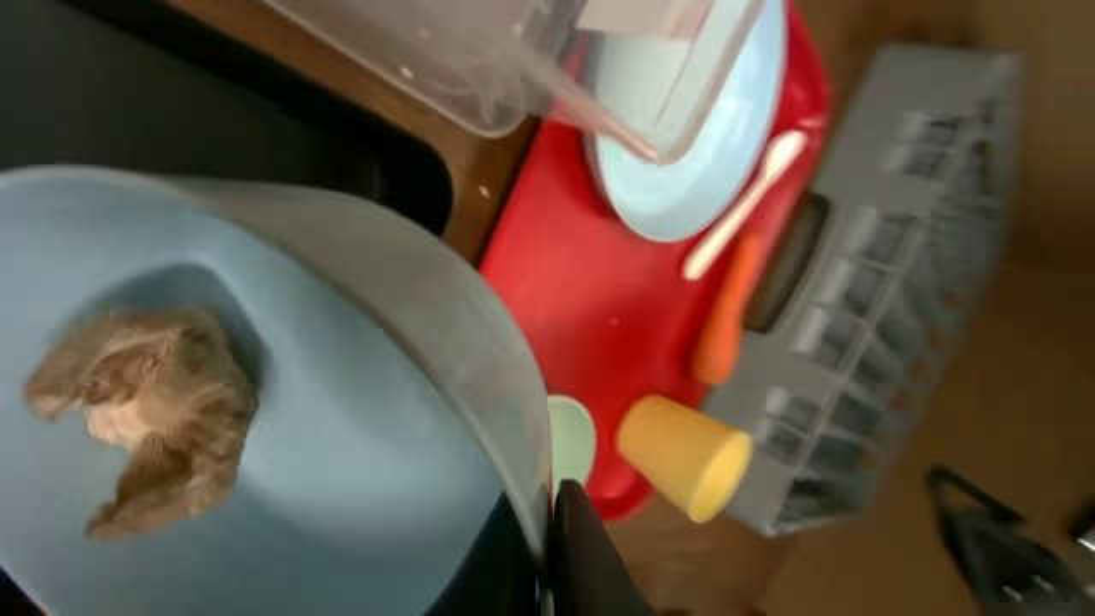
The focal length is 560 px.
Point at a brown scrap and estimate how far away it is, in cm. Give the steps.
Pixel: (147, 411)
Opposite edges: (102, 313), (194, 514)
Size in pixels = √((194 - 102)² + (514 - 313)²) = 221 px
Actual size ≈ 4.7 cm
Depth = focal length · actual size / size in pixels = 560 · 4.7 / 221 = 11.9 cm
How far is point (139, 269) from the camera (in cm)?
10.3
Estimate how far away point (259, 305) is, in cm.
12.1
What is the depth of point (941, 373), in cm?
97.6
